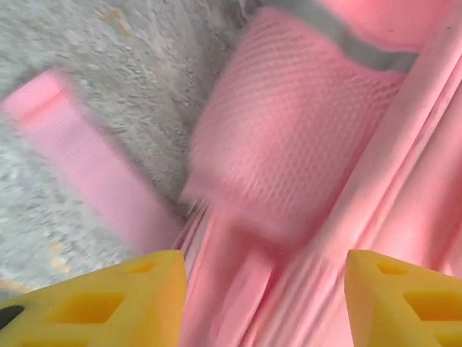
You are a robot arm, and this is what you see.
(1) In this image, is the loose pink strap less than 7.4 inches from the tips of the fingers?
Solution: Yes
